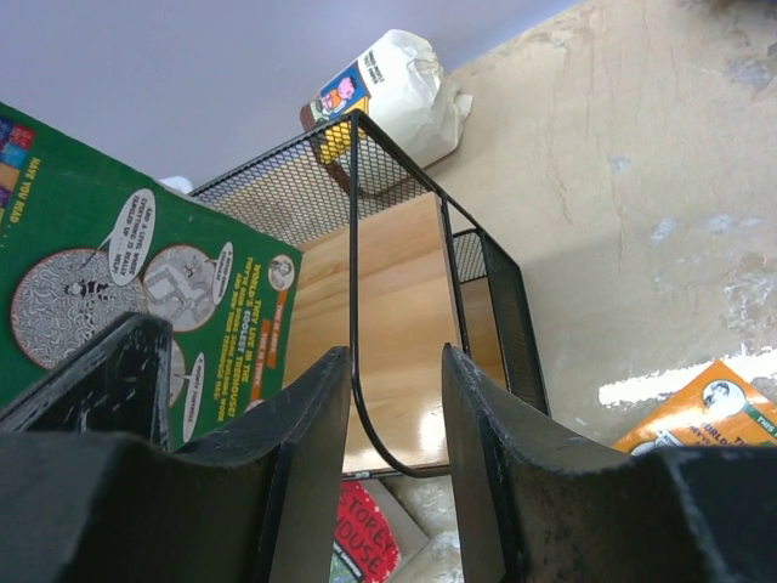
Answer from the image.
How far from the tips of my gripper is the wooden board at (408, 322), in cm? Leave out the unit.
11.7
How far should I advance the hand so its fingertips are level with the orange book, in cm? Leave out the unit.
5.8
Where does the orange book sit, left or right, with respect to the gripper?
right
